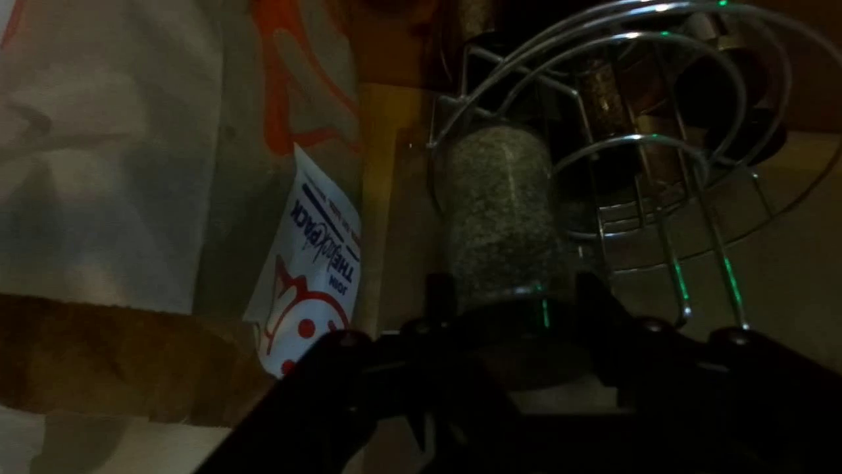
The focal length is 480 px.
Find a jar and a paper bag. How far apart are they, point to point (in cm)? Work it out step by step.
Jar: pixel (503, 205), depth ≈ 16.2 cm
Paper bag: pixel (118, 145), depth ≈ 13.1 cm
Gap across the image ≈ 11.0 cm
Depth gap = 16.2 - 13.1 = 3.1 cm
Distance = √(gap across the image² + depth gap²) = √(11.0² + 3.1²) = 11.4 cm
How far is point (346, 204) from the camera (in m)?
0.223
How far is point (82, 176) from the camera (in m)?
0.123
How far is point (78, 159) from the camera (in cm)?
12.5
